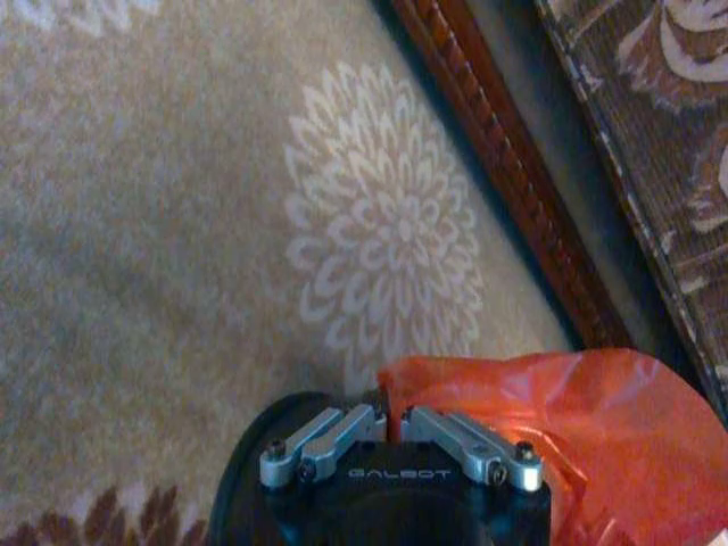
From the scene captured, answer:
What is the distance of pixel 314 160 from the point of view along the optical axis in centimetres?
49.5

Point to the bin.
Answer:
(256,479)

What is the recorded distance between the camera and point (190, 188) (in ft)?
1.27

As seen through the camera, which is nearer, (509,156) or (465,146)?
(509,156)

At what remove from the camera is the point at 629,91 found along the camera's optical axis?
0.43 meters

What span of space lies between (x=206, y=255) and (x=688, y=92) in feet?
1.84

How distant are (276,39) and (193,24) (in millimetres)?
108

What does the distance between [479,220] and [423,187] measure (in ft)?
0.58

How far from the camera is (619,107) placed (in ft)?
1.46

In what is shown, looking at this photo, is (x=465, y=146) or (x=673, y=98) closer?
(x=673, y=98)

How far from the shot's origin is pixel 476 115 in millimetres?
604

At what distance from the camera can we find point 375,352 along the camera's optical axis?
523mm

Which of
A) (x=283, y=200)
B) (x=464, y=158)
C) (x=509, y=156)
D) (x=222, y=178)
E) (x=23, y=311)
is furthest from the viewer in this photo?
(x=464, y=158)

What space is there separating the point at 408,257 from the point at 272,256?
0.793ft

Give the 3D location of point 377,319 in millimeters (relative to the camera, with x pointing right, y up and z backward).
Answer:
(11, -45, -532)

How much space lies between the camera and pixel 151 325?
34.3 centimetres

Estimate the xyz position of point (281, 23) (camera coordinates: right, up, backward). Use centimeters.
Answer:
(-12.1, 26.2, -50.0)

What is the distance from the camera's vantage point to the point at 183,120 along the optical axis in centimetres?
39.2

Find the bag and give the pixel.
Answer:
(568, 432)
